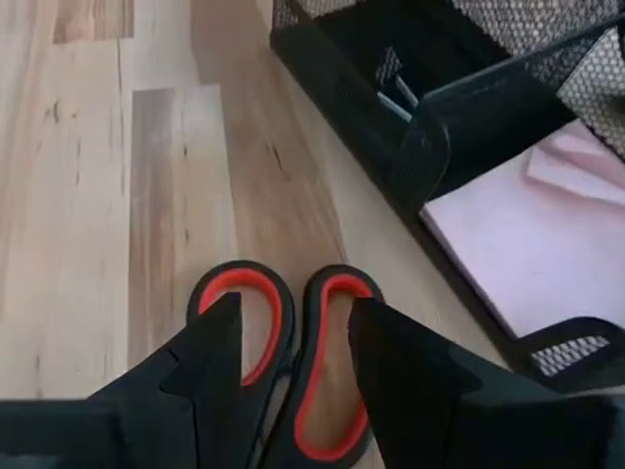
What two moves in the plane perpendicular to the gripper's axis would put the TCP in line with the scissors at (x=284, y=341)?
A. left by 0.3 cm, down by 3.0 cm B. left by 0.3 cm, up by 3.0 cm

A

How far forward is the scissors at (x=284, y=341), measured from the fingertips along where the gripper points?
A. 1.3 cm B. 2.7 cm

B

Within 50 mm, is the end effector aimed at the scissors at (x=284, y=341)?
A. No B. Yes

B

